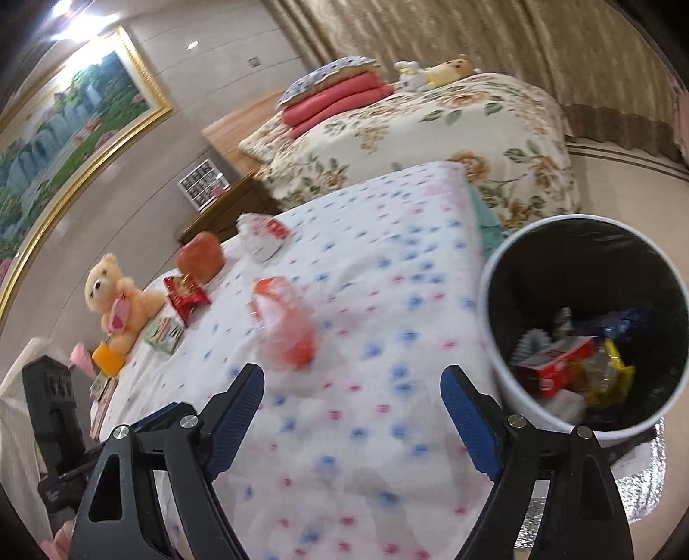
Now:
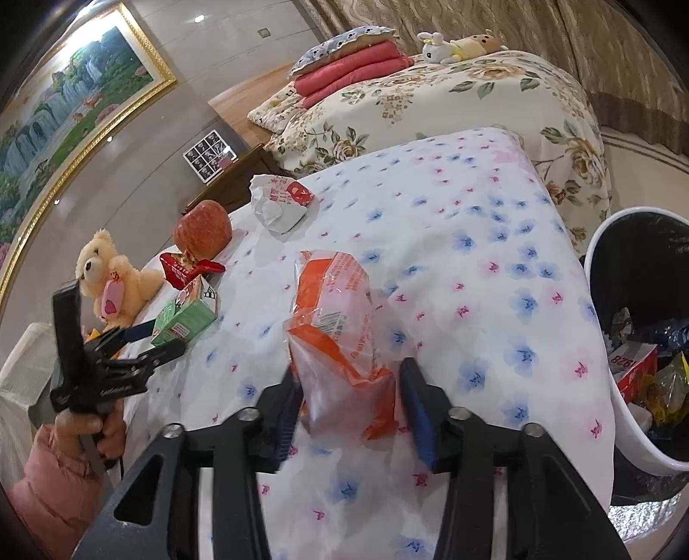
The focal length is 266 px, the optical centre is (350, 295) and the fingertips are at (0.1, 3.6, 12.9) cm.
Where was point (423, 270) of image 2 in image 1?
[354, 284]
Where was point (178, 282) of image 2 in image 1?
[177, 301]
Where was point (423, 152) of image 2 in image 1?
[375, 190]
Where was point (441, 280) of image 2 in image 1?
[362, 290]
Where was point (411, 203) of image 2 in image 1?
[355, 235]
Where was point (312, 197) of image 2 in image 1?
[287, 231]
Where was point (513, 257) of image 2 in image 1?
[414, 270]
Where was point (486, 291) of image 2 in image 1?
[390, 295]
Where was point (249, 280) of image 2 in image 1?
[237, 297]
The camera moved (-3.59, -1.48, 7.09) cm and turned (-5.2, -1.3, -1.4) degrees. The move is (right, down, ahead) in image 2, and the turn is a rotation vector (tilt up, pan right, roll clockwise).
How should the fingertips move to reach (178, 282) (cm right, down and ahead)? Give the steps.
Match in image 1: (177, 301)
Lens distortion: too large to triangulate
Depth ≈ 27.0 cm
Right of the camera ≈ -20.5 cm
Down from the camera ≈ -1.6 cm
From the fingertips = (right, down, depth) - fingertips = (-20.5, -1.6, 27.0) - (0.1, 3.6, 12.9) = (-20.6, -5.2, 14.1) cm
Would closing now pinch that exact spot? no
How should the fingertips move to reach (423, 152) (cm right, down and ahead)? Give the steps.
Match in image 1: (375, 190)
Lens distortion: too large to triangulate
Depth ≈ 25.1 cm
Right of the camera ≈ 7.9 cm
Down from the camera ≈ -15.6 cm
From the fingertips = (right, down, depth) - fingertips = (7.9, -15.6, 25.1) - (0.1, 3.6, 12.9) = (7.8, -19.2, 12.2) cm
Would closing now pinch that exact spot? no
